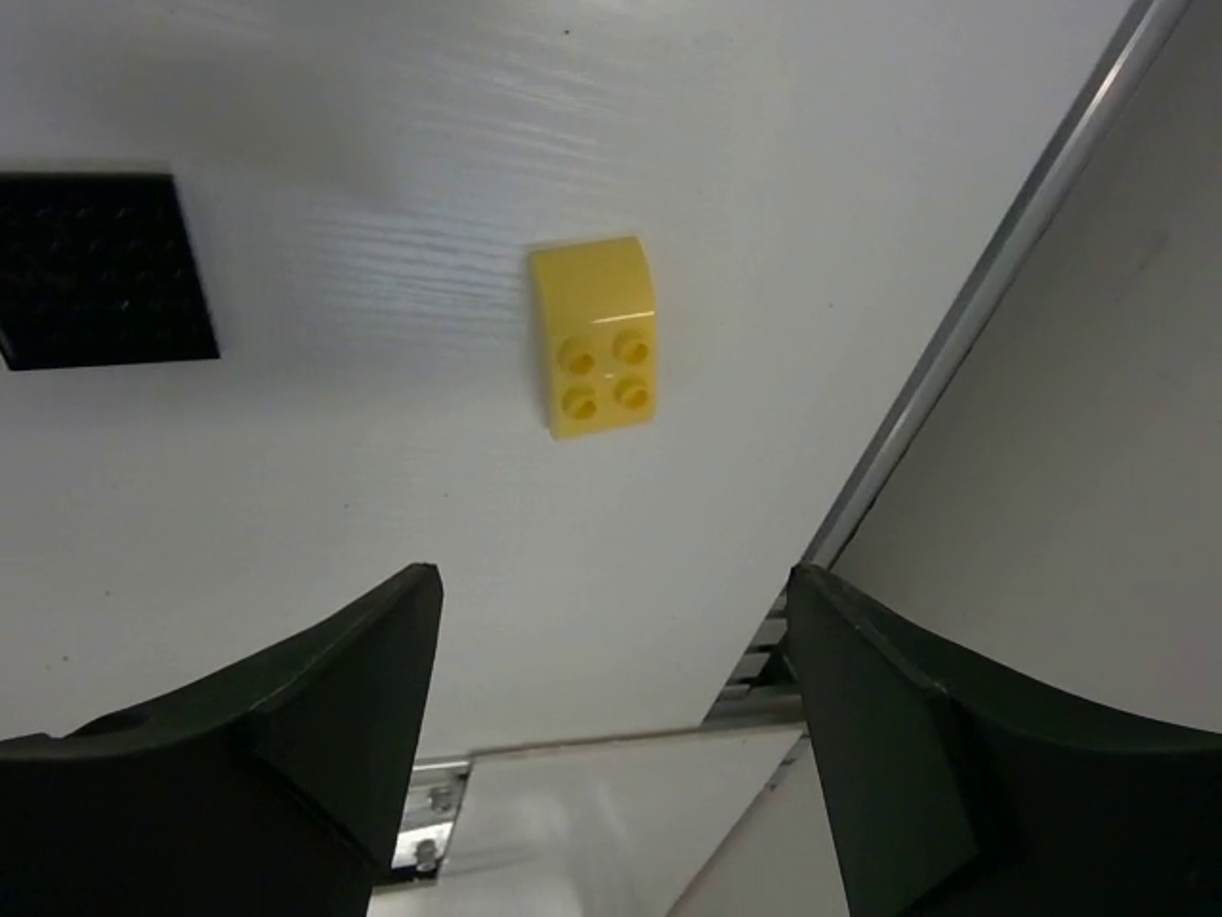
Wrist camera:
**Question:** The yellow lego located at (596, 287) wider than 7cm? Reply YES or NO.
**Answer:** NO.

**Question:** With the yellow lego located at (596, 287) as the goal, is the required motion of the dark studded square to the left or to the right in the image?
**Answer:** Right.

